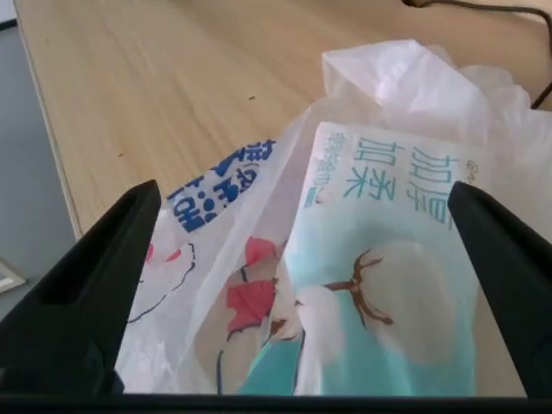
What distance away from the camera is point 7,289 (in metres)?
1.196

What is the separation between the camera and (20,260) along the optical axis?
4.133ft

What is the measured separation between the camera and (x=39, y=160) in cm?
157.1

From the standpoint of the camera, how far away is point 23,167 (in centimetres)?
155.3

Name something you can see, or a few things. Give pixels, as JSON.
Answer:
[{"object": "bag", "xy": [213, 229]}, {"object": "pack", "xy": [385, 242]}]

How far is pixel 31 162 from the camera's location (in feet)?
5.133

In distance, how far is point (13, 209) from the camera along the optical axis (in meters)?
1.404

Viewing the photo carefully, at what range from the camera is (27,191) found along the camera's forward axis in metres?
1.459
